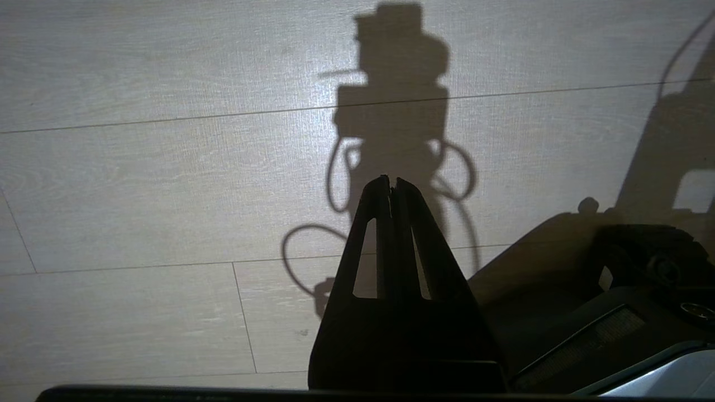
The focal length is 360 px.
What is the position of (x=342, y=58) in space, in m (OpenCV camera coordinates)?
(-0.018, -0.169, 0.415)

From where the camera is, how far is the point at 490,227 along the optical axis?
48.1 centimetres

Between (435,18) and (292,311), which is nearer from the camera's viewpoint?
(435,18)

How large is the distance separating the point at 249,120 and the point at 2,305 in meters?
0.484

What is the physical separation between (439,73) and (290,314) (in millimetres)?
383

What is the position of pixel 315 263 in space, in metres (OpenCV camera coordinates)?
(-0.059, 0.079, 0.500)

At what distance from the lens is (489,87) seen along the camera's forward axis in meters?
0.424

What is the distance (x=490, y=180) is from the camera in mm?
461

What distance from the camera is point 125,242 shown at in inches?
19.52

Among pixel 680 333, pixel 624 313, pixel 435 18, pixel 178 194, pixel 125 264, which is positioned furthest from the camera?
pixel 125 264

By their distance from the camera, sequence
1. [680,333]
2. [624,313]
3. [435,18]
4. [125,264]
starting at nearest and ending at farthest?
[680,333]
[624,313]
[435,18]
[125,264]

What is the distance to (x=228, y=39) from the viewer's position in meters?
0.410

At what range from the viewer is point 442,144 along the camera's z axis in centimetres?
44.6

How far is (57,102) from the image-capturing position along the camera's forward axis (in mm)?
436

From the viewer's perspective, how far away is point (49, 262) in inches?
20.12

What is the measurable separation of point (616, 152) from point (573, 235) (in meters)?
0.116

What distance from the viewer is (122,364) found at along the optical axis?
22.44 inches

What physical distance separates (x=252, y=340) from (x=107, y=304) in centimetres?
21.9

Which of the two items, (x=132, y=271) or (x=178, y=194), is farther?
(x=132, y=271)

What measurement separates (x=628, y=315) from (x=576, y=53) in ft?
0.951

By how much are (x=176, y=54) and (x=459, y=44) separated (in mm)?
324

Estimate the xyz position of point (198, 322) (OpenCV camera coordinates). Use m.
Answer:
(-0.238, 0.173, 0.537)
